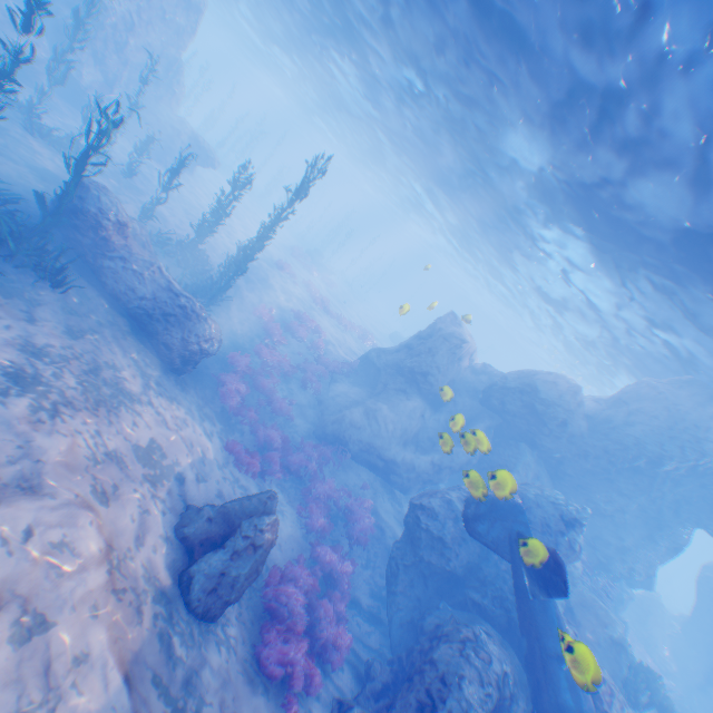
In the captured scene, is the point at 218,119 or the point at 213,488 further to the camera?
the point at 218,119

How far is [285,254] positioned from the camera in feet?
113

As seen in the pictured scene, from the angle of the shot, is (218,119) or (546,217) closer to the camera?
(546,217)

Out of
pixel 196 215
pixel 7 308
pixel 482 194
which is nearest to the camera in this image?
pixel 7 308

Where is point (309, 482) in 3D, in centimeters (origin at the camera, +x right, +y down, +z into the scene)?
(-191, 509, 1436)

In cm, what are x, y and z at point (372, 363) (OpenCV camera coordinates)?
(95, 43, 2095)

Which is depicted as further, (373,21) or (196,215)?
(196,215)

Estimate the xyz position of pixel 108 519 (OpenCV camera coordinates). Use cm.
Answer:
(-401, 264, 577)

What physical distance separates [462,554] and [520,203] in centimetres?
1570

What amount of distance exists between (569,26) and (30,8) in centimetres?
1188

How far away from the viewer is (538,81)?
10.1 metres

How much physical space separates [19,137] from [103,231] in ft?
23.1

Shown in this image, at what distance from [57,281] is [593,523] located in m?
23.8

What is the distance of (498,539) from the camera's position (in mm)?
10094

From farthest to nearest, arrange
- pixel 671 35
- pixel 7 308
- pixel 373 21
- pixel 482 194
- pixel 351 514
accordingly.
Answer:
pixel 482 194 > pixel 373 21 > pixel 351 514 > pixel 7 308 > pixel 671 35

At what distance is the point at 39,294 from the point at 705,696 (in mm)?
40249

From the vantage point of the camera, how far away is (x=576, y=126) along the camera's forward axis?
1028cm

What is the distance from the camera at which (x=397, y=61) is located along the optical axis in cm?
1600

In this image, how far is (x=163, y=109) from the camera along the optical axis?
2431 centimetres

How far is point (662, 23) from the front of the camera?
6.51m

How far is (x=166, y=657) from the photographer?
523 cm

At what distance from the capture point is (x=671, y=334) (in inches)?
617

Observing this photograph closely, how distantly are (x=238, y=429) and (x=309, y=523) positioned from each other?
4.53 m
